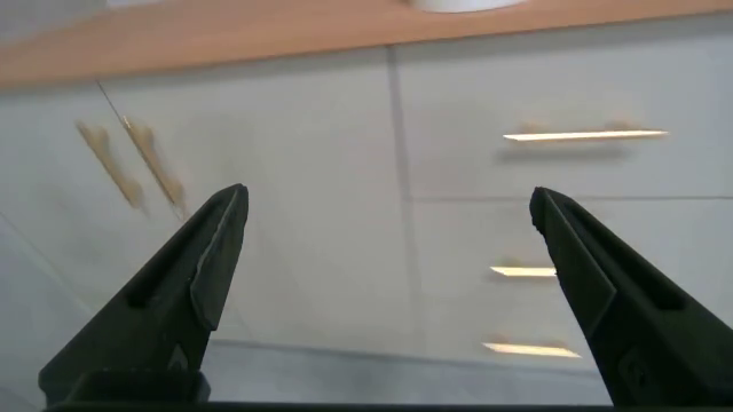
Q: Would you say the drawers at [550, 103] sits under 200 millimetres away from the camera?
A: No.
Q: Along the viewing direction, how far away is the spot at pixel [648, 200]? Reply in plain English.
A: Relative to the camera, the spot at pixel [648, 200] sits at a depth of 475 millimetres.
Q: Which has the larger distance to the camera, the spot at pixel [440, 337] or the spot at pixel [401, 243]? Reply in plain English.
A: Out of the spot at pixel [440, 337] and the spot at pixel [401, 243], the one further from the camera is the spot at pixel [440, 337].
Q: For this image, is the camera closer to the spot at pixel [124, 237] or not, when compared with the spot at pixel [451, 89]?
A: No.
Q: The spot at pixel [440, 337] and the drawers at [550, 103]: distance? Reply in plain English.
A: Measured in 3D, the distance from the spot at pixel [440, 337] to the drawers at [550, 103] is 486 millimetres.
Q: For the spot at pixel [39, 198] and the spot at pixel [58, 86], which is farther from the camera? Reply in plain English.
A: Of the spot at pixel [39, 198] and the spot at pixel [58, 86], the camera is farther from the spot at pixel [39, 198].
